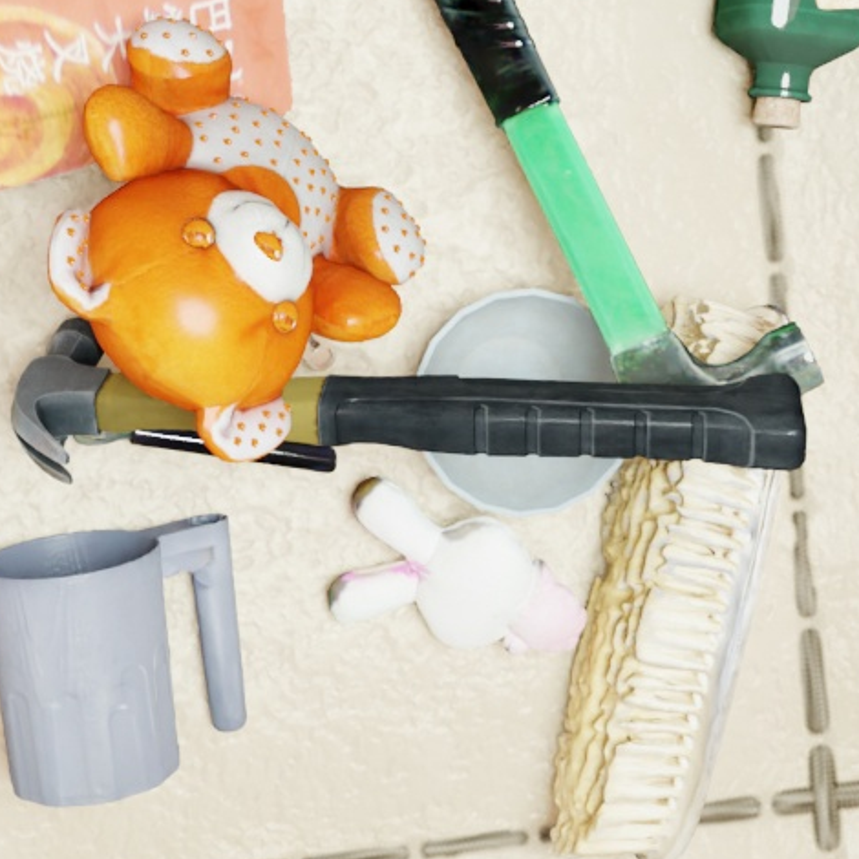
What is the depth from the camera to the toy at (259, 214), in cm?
68.7
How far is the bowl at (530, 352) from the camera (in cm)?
79.4
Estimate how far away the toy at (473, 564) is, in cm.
79.2
